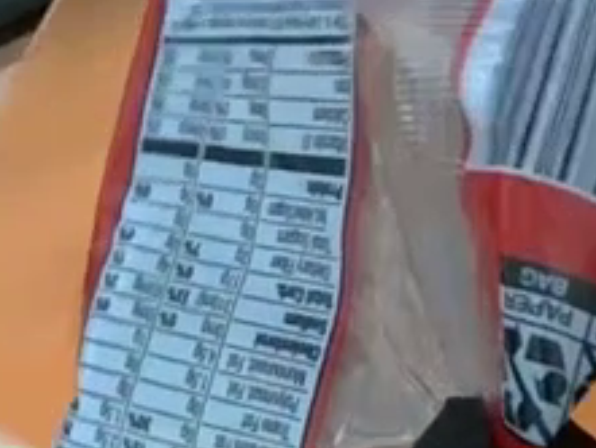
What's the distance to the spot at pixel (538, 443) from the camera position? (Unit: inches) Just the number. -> 3.3
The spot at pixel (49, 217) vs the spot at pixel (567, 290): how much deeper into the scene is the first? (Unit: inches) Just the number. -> 6.3
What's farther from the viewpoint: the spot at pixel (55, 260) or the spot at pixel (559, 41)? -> spot at pixel (55, 260)
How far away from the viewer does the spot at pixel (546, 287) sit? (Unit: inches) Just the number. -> 3.3
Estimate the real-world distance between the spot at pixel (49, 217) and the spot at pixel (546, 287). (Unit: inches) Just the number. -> 7.2
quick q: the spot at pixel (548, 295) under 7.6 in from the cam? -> Yes.
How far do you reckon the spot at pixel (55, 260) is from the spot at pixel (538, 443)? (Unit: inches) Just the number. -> 7.2
